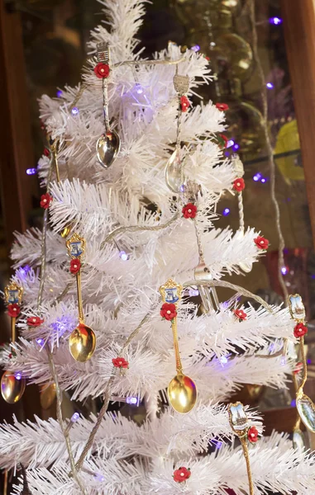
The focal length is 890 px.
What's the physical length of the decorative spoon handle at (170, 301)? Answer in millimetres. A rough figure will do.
81 millimetres.
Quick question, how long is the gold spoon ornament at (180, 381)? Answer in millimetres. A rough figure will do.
114 millimetres.
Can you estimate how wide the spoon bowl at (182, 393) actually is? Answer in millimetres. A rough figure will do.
24 millimetres.
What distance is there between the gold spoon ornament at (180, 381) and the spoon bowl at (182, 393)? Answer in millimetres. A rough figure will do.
11 millimetres.
